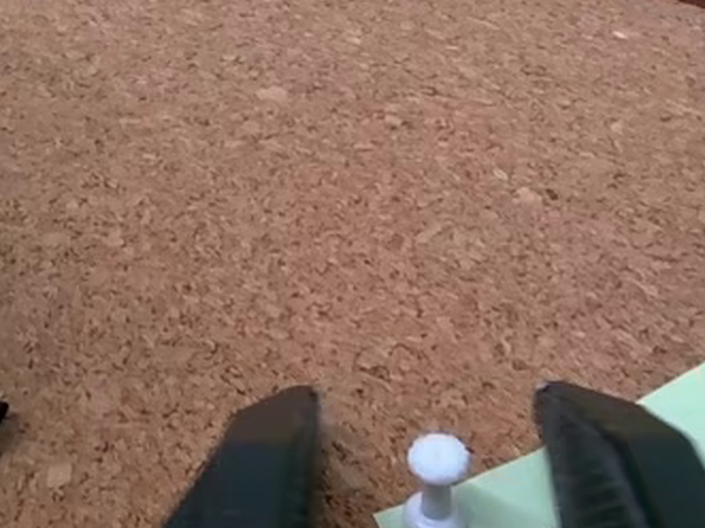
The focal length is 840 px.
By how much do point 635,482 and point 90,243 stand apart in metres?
0.091

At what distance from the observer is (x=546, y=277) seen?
0.125 meters

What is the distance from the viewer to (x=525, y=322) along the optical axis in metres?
0.119

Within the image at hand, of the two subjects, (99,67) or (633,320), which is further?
(99,67)

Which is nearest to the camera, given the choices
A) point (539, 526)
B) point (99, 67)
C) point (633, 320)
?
point (539, 526)

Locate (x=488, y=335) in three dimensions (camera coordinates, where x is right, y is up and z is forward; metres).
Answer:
(0.019, -0.010, 0.117)

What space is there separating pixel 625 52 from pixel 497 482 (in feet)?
0.346

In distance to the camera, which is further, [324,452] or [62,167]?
[62,167]

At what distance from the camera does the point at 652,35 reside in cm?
17.6

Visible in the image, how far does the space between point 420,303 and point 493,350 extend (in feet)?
0.043

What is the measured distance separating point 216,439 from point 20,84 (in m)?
0.095

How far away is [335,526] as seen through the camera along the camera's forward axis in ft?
0.316

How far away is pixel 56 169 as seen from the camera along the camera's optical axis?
145 mm

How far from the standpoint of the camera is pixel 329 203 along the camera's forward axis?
138 millimetres

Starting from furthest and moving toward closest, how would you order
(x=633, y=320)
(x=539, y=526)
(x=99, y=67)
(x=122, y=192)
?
(x=99, y=67) → (x=122, y=192) → (x=633, y=320) → (x=539, y=526)

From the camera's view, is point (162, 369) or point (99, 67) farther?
point (99, 67)

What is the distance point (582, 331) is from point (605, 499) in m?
0.045

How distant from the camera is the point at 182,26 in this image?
17.9 cm

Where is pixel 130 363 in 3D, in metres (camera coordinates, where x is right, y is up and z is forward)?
(-0.030, -0.014, 0.114)

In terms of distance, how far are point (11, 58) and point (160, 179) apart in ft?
0.174

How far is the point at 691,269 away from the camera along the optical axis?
0.416ft

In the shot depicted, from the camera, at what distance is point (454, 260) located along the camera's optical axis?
0.420ft

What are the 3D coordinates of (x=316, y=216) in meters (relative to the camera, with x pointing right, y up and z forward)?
(-0.006, 0.007, 0.136)
